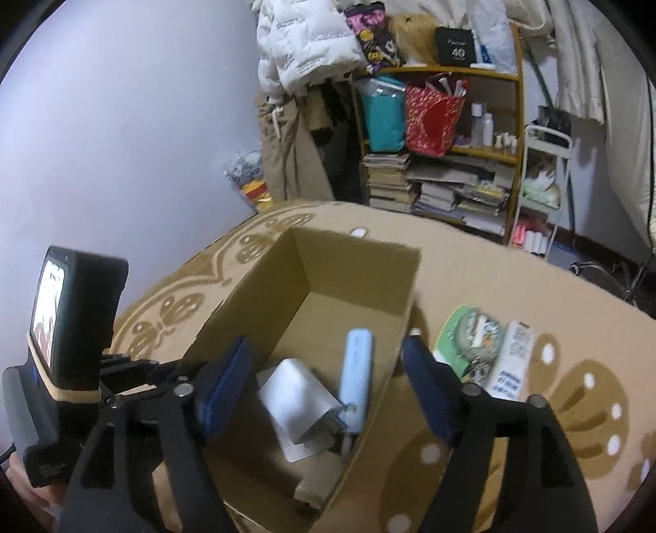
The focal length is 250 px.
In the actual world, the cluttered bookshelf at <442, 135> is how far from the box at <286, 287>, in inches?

32.1 inches

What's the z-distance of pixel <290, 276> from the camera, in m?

0.294 metres

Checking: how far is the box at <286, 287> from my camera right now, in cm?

29.2 centimetres

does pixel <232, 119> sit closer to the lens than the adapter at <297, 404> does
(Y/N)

N

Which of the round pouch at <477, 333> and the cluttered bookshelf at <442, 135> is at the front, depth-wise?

the round pouch

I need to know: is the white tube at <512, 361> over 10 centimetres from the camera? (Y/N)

Y

